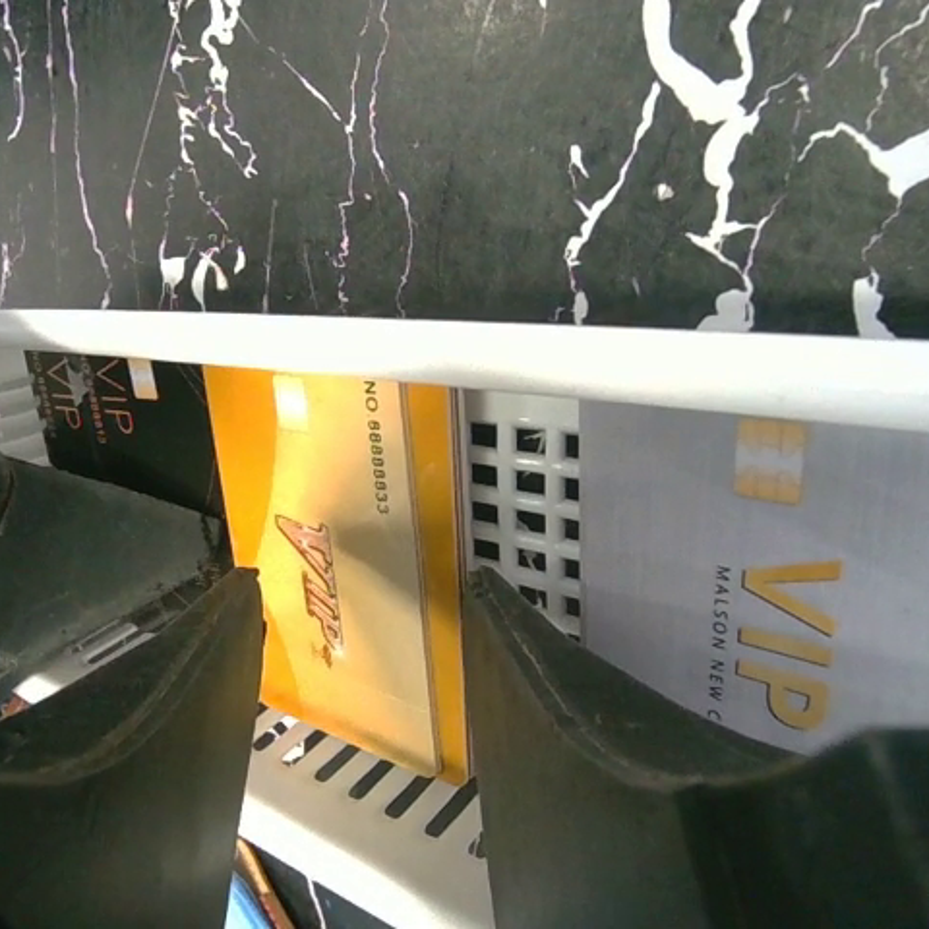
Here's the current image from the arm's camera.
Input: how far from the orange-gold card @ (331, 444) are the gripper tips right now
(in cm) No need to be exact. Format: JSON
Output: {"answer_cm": 3}
